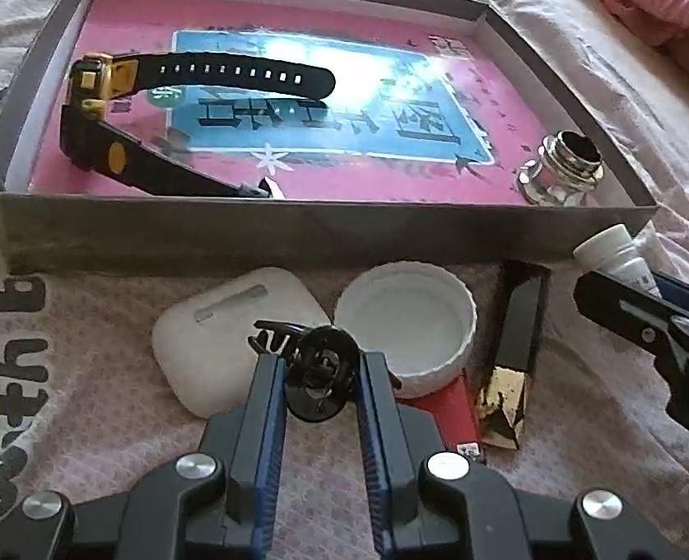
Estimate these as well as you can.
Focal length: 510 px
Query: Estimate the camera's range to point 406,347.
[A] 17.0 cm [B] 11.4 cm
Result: [A]
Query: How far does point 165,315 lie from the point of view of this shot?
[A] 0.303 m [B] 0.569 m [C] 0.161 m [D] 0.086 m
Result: [C]
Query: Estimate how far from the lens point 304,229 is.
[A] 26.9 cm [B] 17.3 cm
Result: [B]
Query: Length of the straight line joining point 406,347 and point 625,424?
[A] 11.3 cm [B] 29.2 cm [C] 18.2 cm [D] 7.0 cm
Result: [A]
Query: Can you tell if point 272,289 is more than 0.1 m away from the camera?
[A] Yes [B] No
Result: [A]
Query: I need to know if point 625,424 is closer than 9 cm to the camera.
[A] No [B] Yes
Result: [A]
